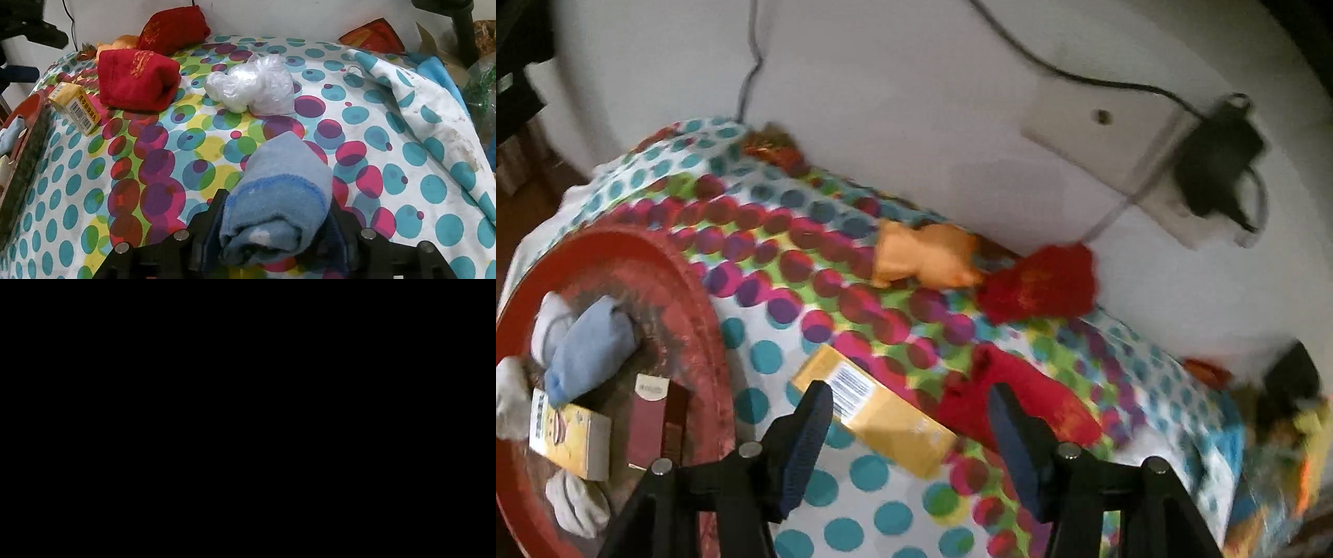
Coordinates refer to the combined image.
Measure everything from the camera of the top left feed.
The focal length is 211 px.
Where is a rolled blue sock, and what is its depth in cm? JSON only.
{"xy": [280, 182], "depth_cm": 8.3}
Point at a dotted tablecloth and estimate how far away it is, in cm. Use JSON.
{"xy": [342, 127], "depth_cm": 16.5}
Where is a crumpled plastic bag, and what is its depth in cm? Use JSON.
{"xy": [253, 86], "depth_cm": 15.1}
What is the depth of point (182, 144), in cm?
15.9
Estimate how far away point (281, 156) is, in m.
0.10
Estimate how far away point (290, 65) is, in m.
0.22
